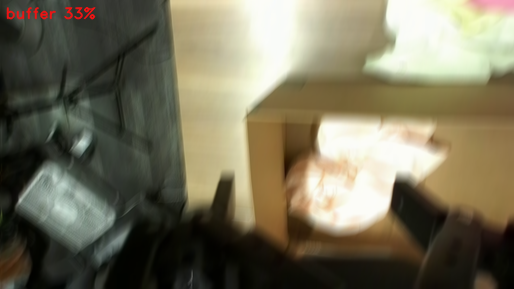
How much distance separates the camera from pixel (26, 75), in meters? 1.77 m
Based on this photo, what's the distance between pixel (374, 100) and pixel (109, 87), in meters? 1.45 m
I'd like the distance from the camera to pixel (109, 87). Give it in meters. 1.50 m
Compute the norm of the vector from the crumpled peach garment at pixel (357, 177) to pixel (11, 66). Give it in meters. 2.14 m
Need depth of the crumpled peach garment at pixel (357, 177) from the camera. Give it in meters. 0.56 m
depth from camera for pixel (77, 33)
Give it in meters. 1.55 m
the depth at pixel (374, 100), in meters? 0.40 m
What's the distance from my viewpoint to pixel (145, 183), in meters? 1.82 m
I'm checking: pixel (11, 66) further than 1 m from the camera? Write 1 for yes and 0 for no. 1
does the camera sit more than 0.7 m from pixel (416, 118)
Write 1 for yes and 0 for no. 0
